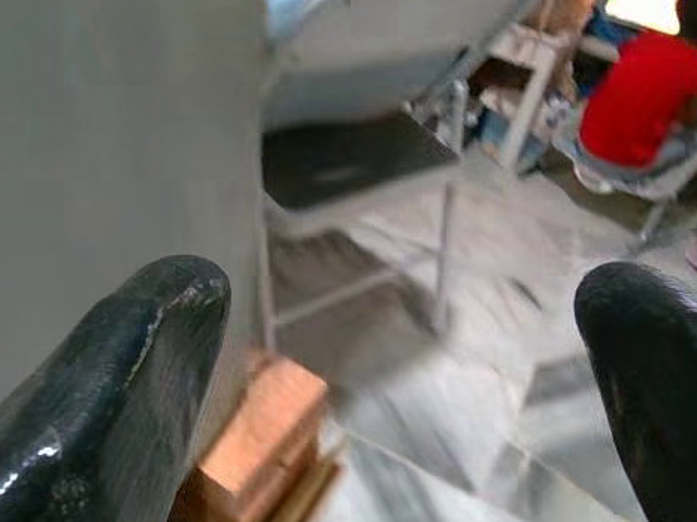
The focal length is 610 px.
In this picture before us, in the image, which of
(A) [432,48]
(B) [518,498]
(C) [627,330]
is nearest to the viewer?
(C) [627,330]

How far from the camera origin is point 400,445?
1019mm

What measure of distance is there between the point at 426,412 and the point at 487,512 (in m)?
0.195

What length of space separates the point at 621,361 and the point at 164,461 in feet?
0.215

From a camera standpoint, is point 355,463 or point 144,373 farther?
point 355,463

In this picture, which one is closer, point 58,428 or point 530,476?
point 58,428

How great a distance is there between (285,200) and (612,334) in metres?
0.760

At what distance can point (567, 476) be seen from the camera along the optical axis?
1024 millimetres

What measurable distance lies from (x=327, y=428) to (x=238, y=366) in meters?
0.327

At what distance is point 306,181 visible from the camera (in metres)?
0.868

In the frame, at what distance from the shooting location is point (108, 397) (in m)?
0.063

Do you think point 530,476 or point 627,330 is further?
point 530,476

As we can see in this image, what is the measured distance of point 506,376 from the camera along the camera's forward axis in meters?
1.174

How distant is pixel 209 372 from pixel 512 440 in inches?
41.53

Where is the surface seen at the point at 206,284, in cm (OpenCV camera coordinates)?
(-2.1, 0.3, 9.2)

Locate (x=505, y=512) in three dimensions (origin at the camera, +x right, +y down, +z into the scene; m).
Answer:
(0.248, 0.397, 0.957)

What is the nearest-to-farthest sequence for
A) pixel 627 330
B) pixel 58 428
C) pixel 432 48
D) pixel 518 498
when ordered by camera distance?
pixel 58 428, pixel 627 330, pixel 432 48, pixel 518 498

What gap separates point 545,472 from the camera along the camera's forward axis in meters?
1.022

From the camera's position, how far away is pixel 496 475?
1005mm

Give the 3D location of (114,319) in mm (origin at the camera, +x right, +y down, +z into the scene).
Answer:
(-29, 7, 74)

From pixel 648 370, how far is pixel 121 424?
0.216 feet

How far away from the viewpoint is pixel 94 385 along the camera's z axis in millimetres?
63

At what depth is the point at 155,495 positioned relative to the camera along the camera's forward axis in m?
0.077
